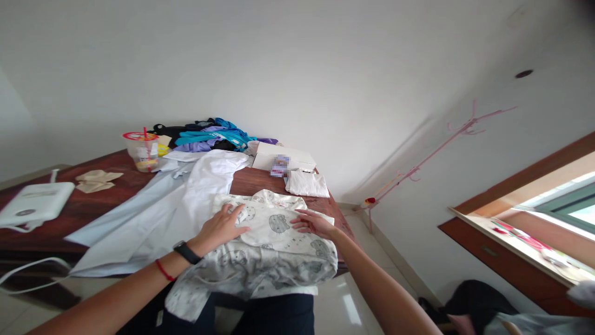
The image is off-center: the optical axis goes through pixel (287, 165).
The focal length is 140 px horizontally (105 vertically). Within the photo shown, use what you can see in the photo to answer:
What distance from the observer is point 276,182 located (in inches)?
28.75

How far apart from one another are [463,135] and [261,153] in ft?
4.688

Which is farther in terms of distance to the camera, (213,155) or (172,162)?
(213,155)

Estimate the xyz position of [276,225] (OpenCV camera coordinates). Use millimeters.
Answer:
(-36, 256, 465)

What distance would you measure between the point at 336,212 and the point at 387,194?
1.133 m

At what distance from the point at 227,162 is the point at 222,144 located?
0.645ft

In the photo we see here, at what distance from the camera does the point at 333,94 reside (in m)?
1.070

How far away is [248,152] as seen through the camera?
2.946ft

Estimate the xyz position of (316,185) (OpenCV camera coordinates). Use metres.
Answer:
(0.140, 0.129, 0.698)

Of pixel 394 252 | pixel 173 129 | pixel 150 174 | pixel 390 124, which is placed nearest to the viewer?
pixel 150 174

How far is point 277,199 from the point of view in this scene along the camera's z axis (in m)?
0.594

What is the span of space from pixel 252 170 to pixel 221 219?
1.404 feet

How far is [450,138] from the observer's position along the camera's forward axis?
1.052 m

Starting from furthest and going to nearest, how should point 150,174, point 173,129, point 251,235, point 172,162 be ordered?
point 173,129 > point 172,162 > point 150,174 > point 251,235

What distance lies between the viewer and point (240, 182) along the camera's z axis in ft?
2.104

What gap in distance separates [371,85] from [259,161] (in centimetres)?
104.9

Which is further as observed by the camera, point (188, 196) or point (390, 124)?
point (390, 124)

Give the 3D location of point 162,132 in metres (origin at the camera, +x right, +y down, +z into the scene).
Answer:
(-0.693, -0.238, 0.788)

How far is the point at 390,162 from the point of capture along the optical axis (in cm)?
136.5

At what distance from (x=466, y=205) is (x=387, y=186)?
532mm

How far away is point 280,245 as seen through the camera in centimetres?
40.8

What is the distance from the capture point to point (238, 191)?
1.902ft

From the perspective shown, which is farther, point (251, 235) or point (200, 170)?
point (200, 170)
